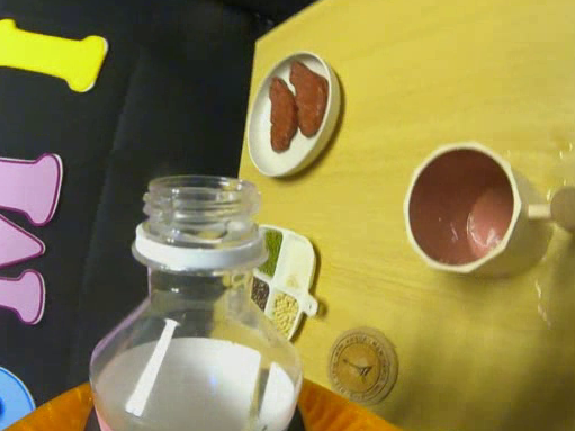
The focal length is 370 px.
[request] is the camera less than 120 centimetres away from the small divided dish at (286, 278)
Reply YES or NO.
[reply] YES
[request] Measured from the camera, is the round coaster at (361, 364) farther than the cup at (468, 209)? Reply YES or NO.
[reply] YES
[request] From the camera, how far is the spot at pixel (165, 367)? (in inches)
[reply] 3.2 inches
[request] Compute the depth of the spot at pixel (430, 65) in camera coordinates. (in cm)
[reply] 36.0 centimetres
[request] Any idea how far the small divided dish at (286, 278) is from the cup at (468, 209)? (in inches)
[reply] 10.8 inches
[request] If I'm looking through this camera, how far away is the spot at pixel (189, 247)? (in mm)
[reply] 82 millimetres
